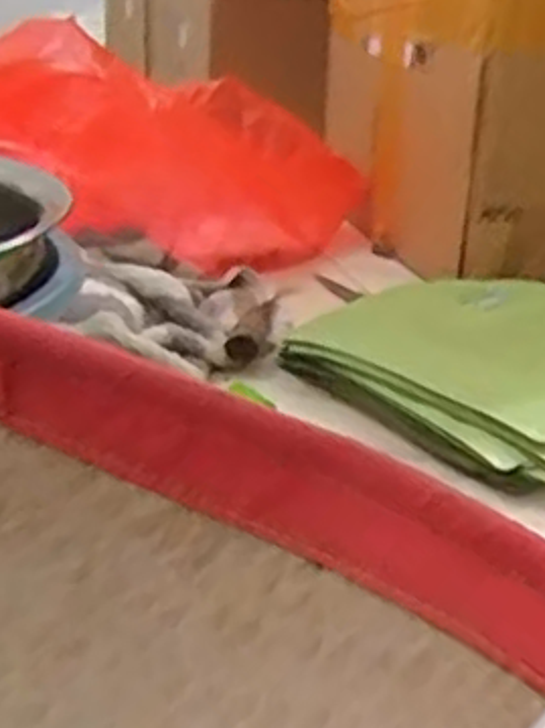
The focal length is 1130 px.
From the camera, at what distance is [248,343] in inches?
32.88

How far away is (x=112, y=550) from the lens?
463 mm

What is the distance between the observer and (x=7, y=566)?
0.457 meters

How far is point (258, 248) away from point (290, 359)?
26.5 centimetres

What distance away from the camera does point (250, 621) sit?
17.61 inches

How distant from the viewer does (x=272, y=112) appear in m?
1.088

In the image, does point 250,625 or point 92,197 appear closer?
point 250,625

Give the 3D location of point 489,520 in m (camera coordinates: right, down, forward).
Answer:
(0.080, 0.058, 0.415)

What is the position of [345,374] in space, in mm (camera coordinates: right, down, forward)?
(50, 7, 764)

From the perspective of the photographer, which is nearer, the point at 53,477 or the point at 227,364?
the point at 53,477

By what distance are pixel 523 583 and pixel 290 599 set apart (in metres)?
0.093

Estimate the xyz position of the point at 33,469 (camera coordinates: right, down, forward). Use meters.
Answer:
(-0.095, 0.042, 0.467)

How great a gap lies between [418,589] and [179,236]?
578 millimetres

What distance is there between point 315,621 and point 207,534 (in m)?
0.056

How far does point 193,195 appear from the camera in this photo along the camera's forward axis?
965mm

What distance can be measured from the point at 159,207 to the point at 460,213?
0.248 meters

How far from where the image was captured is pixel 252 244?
1.026 meters

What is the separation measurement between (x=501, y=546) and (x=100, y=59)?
0.585m

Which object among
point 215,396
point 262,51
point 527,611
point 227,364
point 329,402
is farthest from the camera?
point 262,51

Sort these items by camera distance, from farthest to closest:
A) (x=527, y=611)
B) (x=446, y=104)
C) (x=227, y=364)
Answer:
(x=446, y=104) > (x=227, y=364) > (x=527, y=611)

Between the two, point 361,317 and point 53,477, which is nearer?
point 53,477

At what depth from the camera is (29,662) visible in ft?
1.438

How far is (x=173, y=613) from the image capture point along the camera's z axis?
17.80 inches
